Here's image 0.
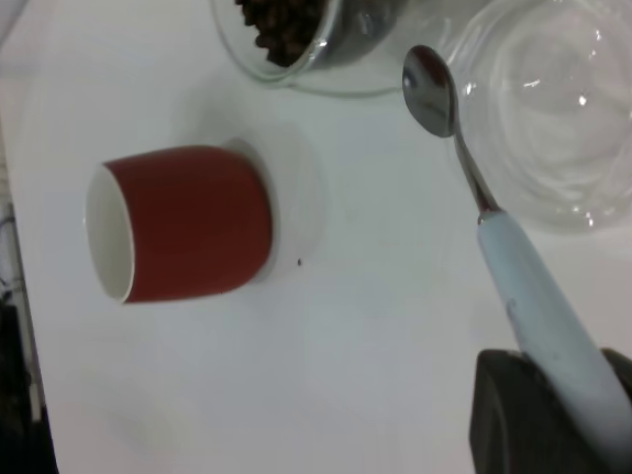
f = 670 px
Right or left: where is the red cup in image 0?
left
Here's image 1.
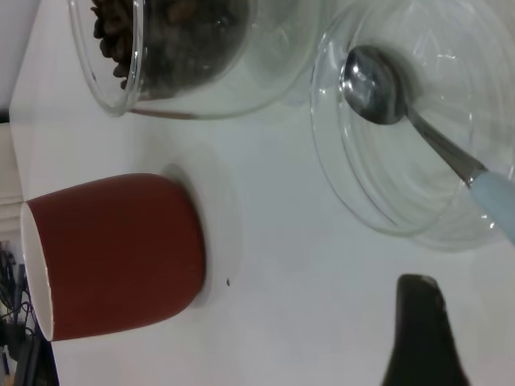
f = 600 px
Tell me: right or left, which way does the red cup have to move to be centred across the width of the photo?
right
